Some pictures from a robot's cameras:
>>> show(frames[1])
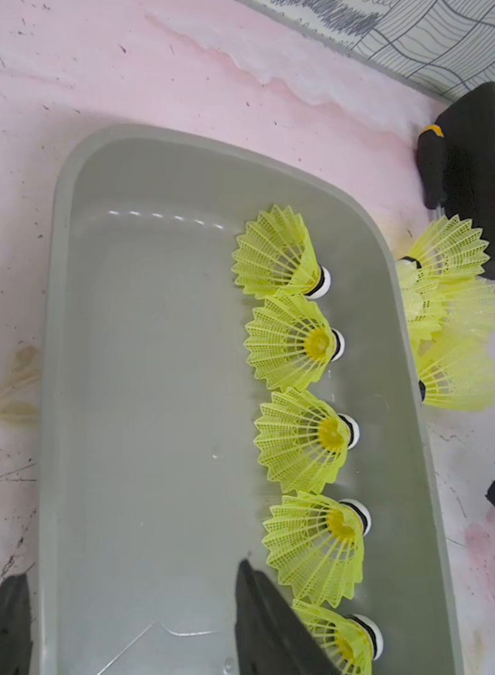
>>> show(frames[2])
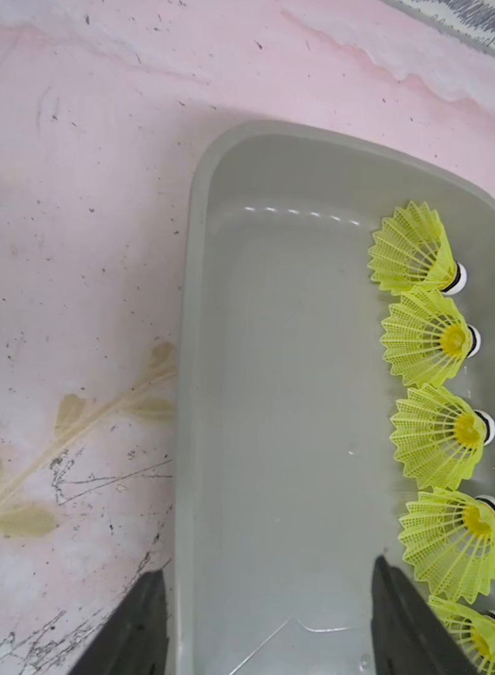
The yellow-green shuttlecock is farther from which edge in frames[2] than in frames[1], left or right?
Left.
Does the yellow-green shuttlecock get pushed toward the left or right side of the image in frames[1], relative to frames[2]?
Left.
